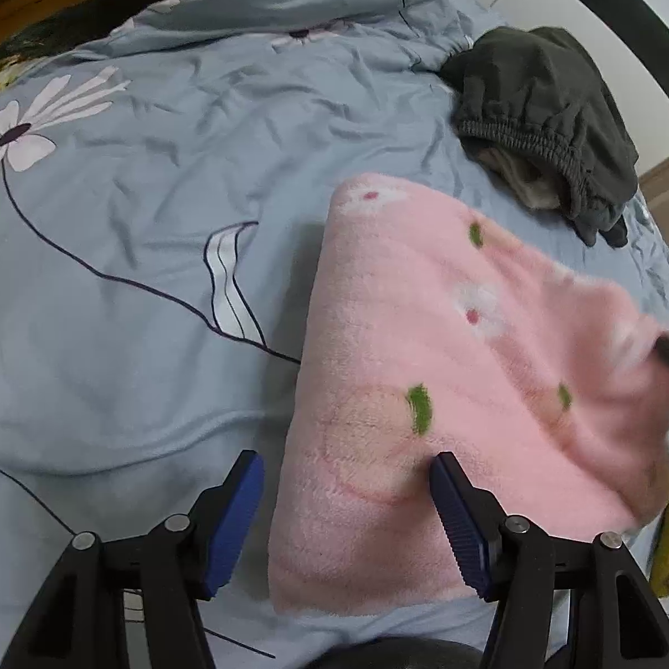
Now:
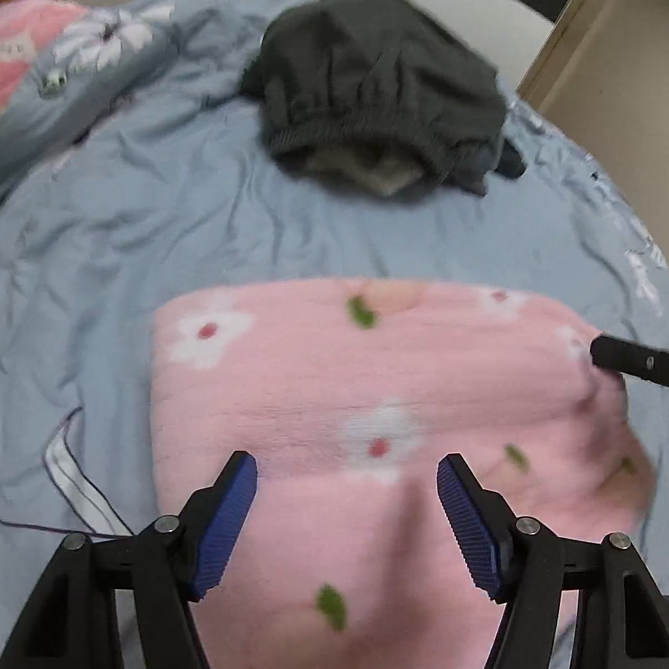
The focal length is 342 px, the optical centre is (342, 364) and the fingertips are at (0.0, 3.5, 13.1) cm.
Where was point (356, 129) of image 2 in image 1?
[536, 149]
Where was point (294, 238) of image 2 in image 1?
[468, 198]
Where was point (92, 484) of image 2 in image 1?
[236, 288]
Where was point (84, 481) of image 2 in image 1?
[231, 281]
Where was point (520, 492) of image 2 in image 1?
[557, 425]
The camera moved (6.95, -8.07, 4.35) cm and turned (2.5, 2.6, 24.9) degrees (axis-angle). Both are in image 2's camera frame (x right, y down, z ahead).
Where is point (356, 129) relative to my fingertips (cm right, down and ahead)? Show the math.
In image 1: (536, 149)
Lens distortion: too large to triangulate
Depth by eye ≈ 24.6 cm
Right of the camera ≈ 1.2 cm
Down from the camera ≈ -20.4 cm
Offset = (right, down, depth) − fingertips = (1.2, -20.4, 24.6) − (0.0, 3.5, 13.1) = (1.2, -23.9, 11.5) cm
If I closed now, would that point be between the fingertips? no
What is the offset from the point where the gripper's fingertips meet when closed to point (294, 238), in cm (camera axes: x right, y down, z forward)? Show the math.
In image 1: (468, 198)
Lens distortion: too large to triangulate
Depth by eye ≈ 25.9 cm
Right of the camera ≈ -3.9 cm
Down from the camera ≈ -10.1 cm
Offset = (right, down, depth) − fingertips = (-3.9, -10.1, 25.9) − (0.0, 3.5, 13.1) = (-3.9, -13.6, 12.8) cm
If I closed now, would that point be between the fingertips? no
